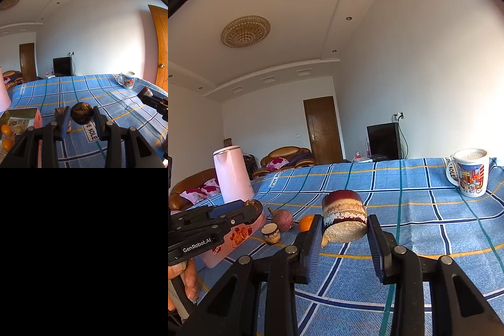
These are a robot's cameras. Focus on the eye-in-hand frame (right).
In the real scene, point <448, 124> and the purple fruit located at <282, 220> are separated by 1.3 meters, point to point.
From the lens, point <218, 124> is about 3.5 meters away.
distance from point <218, 124> to point <408, 121> is roughly 4.7 meters
